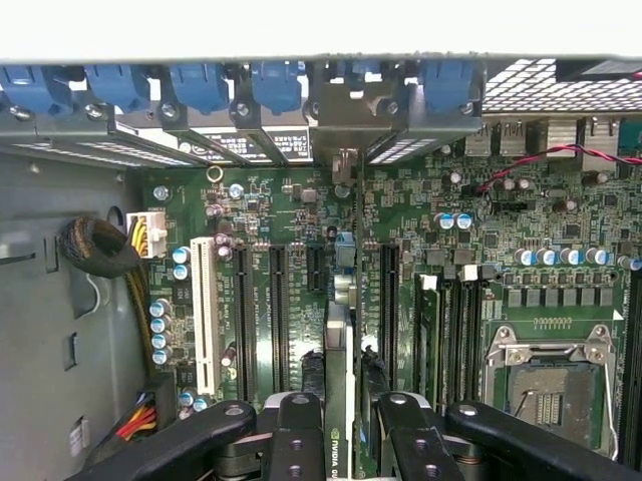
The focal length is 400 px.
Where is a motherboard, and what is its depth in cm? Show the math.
Position in the image: (487, 295)
Opposite edges: (157, 259), (629, 302)
Size in pixels = √((629 − 157)² + (302 − 259)²) = 474 px
Real size ≈ 27.1 cm
Distance from the camera = focal length × real size / size in pixels = 400 × 27.1 / 474 = 22.9 cm
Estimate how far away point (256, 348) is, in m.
0.23
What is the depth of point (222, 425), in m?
0.09
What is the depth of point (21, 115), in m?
0.11
